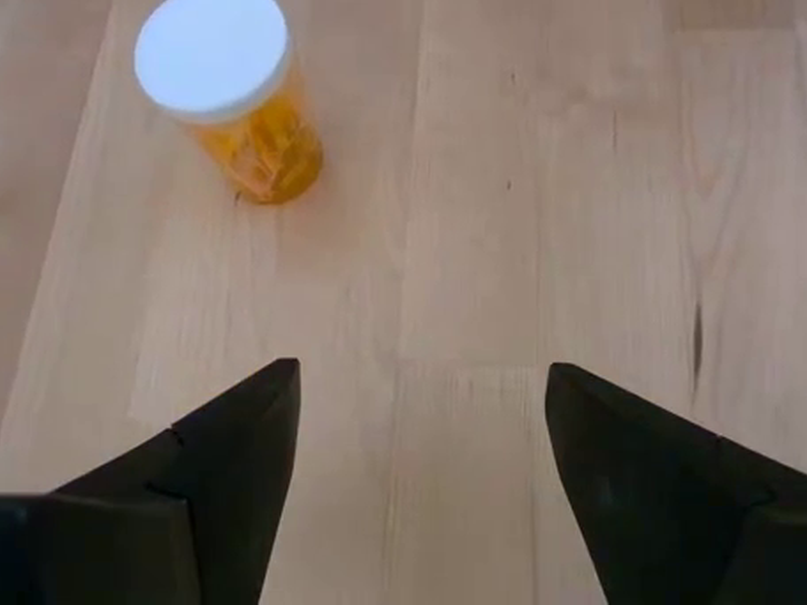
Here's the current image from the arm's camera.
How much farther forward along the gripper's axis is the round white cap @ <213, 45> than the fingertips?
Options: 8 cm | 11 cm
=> 8 cm
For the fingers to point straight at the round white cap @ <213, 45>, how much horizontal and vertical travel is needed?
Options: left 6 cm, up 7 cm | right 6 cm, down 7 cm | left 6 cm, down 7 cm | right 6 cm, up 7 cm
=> left 6 cm, up 7 cm
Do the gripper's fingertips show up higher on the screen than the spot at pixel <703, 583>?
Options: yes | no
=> yes
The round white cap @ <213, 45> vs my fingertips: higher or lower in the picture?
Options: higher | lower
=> higher
